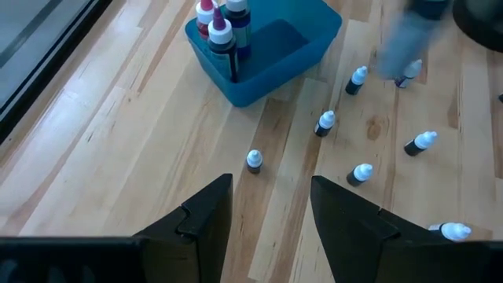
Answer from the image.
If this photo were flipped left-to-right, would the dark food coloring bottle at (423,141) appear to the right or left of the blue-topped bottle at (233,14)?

Left.

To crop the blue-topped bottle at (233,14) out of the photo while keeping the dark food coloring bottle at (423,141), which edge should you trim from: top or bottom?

Top.

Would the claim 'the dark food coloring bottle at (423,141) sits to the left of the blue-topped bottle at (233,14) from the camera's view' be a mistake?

Yes.

